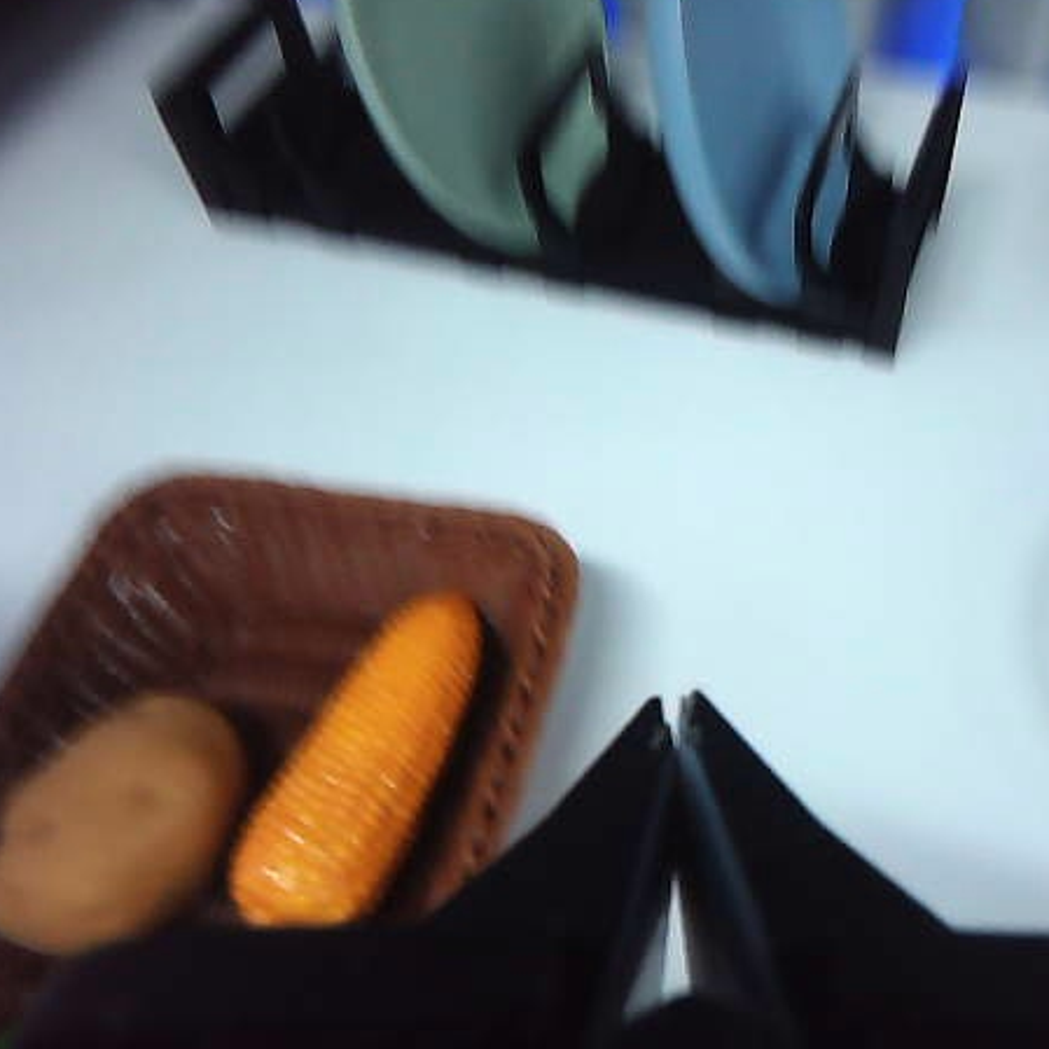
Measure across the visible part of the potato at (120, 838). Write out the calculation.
Actual size ≈ 6.4 cm
Endpoints: (53, 755), (177, 907)
Size in the image = √((177 − 53)² + (907 − 755)²) = 196 px
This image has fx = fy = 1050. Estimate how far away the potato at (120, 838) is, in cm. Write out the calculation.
Depth = focal length × actual size ÷ size in the image = 1050 × 6.4 ÷ 196 = 34.3 cm
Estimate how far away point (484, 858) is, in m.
0.327
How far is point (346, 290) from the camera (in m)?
0.587
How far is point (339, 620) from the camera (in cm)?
43.5
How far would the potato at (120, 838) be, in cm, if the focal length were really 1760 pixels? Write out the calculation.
Depth = focal length × actual size ÷ size in the image = 1760 × 6.4 ÷ 196 = 57.5 cm
